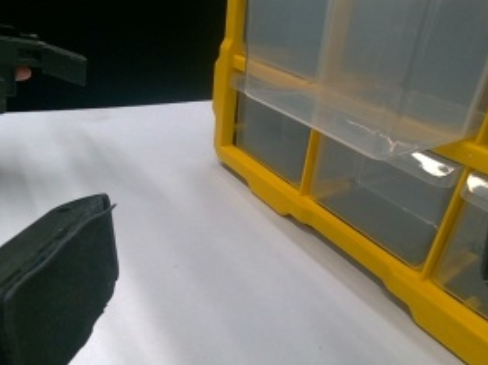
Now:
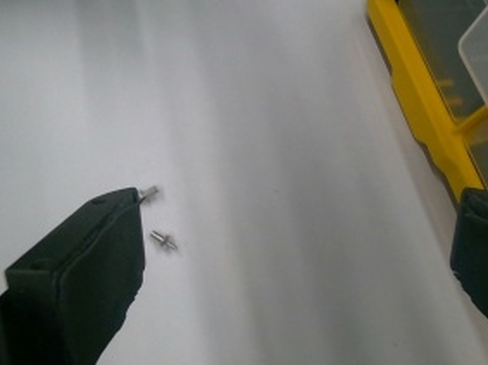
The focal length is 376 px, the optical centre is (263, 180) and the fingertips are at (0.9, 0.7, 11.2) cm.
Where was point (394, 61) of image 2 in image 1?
[247, 176]
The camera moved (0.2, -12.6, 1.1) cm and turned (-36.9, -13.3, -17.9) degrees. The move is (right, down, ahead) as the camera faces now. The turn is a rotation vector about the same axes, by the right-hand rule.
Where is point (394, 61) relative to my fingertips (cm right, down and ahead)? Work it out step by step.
Match in image 1: (247, 176)
Lens distortion: small
Corrected for the turn = (247, 176) rotated by (36.9, 13.3, 17.9) degrees = (394, -98)
Disparity in y = -98 − 61 = -159 px
Pixels from centre = -98 − 180 = -278 px
Depth = (focal length × move down − pixels from centre × move ahead) / disparity = (376 × (-12.6) − (-278) × 1.1) / (-159) = (-4737.6 − (-305.8)) / (-159) = -4431.8 / (-159) = 27.9 cm
Right of the camera = (x − centre x) × depth / focal length = (394 − 263) × 27.9 / 376 = 9.7 cm
Down from the camera = (y − centre y) × depth / focal length = (61 − 180) × 27.9 / 376 = -8.8 cm
Offset = (right, down, depth) − fingertips = (9.7, -8.8, 27.9) − (0.9, 0.7, 11.2) = (8.8, -9.5, 16.7) cm
Would closing now pinch that exact spot? no
